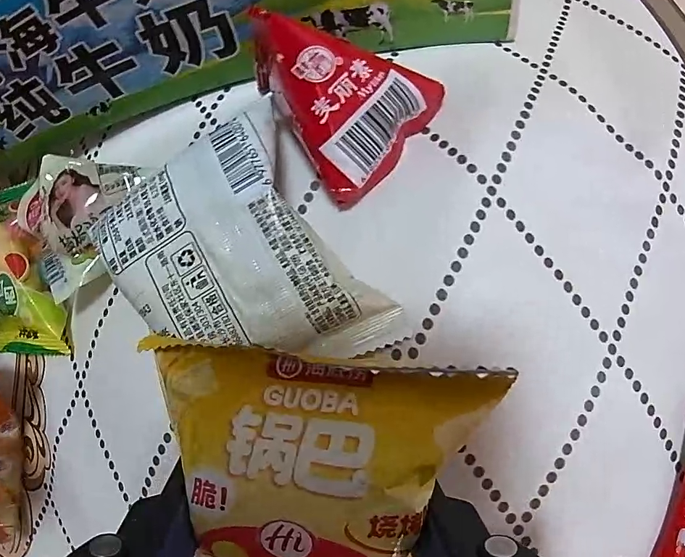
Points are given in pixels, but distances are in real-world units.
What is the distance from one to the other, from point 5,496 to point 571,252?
24.6cm

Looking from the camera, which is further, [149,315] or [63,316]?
[63,316]

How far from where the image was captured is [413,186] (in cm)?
13.9

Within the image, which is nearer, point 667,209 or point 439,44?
point 667,209

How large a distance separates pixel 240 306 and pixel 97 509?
106 mm

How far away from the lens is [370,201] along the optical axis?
140 millimetres

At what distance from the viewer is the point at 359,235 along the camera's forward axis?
13.7cm

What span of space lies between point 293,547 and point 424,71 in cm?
15.8

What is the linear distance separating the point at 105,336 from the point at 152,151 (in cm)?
7.7

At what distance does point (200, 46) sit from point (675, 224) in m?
0.177

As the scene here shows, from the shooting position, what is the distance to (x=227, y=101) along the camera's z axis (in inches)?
6.58

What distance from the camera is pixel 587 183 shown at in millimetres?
129

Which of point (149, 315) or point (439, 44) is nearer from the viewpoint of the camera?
point (149, 315)

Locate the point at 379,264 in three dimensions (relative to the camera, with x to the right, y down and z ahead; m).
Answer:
(0.011, -0.004, 0.134)

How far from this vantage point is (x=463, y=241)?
5.17 inches

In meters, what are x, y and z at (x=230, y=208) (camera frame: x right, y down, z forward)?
(-0.031, -0.020, 0.121)

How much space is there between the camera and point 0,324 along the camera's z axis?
0.165m

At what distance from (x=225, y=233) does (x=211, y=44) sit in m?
0.082

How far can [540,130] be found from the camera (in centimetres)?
13.8

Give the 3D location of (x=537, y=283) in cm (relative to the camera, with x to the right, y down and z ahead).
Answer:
(5.8, 0.0, 12.4)

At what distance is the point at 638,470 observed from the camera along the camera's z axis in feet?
0.347
